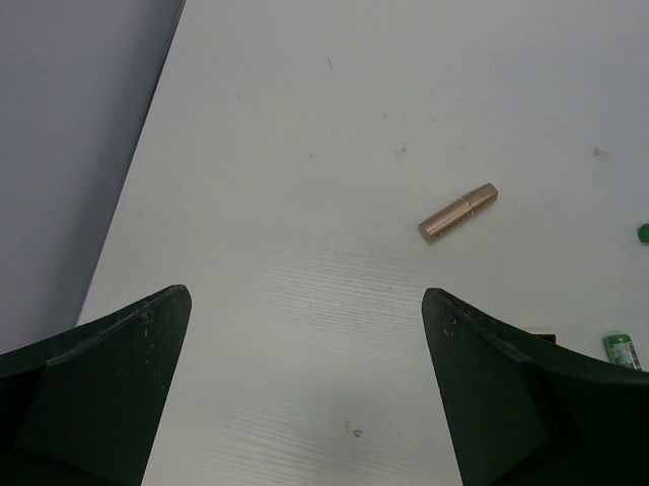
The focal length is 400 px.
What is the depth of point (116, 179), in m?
0.44
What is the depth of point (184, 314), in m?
0.14
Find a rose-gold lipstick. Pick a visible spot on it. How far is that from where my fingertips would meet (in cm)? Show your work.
Where the fingertips would meet: pixel (305, 294), depth ≈ 14.9 cm
Rose-gold lipstick: pixel (458, 213), depth ≈ 36.6 cm
Forward = object depth − fingertip depth = 36.6 − 14.9 = 21.7 cm
Right of the fingertips ≈ 13.4 cm
Down from the fingertips ≈ -5.1 cm
Straight-line distance = √(forward² + right² + down²) = √(21.7² + 13.4² + (-5.1)²) = 26.0 cm
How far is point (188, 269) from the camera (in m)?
0.39
